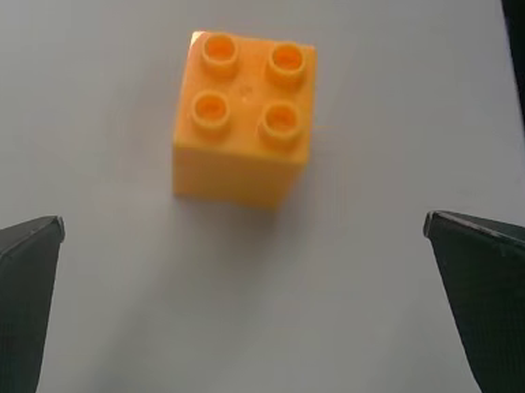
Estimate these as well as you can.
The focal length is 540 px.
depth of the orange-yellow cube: 12.1cm.
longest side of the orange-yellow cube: 4.3cm.
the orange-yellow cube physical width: 3.0cm.
